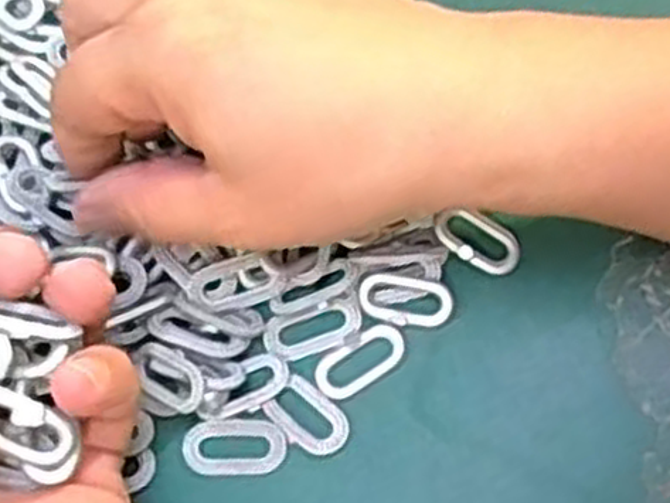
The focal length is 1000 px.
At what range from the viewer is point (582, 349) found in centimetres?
27.9

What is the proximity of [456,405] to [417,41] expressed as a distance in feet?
0.34

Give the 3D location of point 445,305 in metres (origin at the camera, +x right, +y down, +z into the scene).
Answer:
(0.032, 0.015, 0.283)

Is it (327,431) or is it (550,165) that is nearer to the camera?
(550,165)

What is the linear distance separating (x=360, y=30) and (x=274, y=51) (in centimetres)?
2.1

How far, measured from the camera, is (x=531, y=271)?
28.7 cm

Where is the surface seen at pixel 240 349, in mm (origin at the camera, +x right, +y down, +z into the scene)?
(-25, 27, 282)

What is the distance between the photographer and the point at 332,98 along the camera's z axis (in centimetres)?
22.4

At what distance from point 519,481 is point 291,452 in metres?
0.06

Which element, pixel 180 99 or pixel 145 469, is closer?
pixel 180 99

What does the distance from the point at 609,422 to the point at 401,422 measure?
0.190 ft

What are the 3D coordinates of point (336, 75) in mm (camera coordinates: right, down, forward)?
(1, -39, 224)

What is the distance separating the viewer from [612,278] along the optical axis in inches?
11.17

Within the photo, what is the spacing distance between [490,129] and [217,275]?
100 millimetres

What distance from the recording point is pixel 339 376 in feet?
0.92

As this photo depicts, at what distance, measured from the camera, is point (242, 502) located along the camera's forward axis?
273 millimetres

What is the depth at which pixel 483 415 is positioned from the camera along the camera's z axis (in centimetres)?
27.5

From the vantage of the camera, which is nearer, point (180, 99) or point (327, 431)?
point (180, 99)

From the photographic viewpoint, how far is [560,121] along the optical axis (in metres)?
0.22

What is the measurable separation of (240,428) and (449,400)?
0.188 ft

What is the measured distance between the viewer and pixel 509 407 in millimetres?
275
